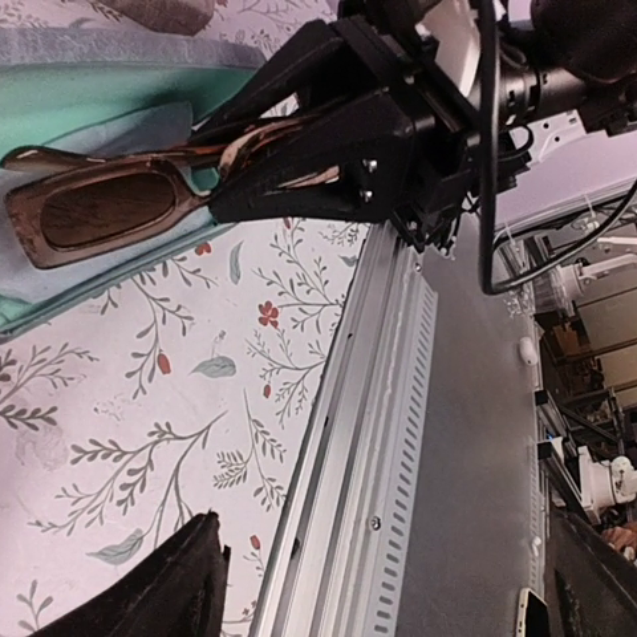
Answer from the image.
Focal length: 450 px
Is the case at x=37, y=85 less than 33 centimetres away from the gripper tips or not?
yes
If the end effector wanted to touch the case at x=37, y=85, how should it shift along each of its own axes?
11.3 centimetres to the left, then 10.9 centimetres up, then 6.4 centimetres forward
